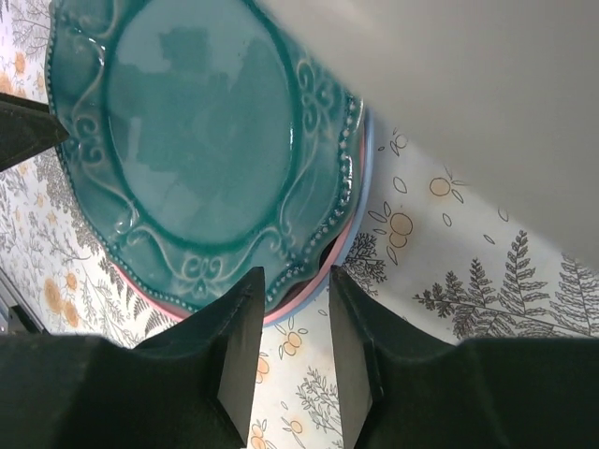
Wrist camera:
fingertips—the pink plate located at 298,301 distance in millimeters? 25 millimetres
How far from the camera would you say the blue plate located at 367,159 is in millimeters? 143 millimetres
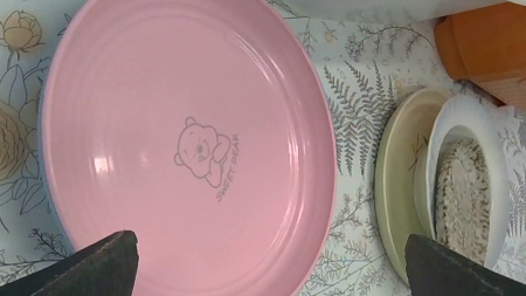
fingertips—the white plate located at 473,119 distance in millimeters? 388 millimetres
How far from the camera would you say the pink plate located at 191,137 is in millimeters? 261 millimetres
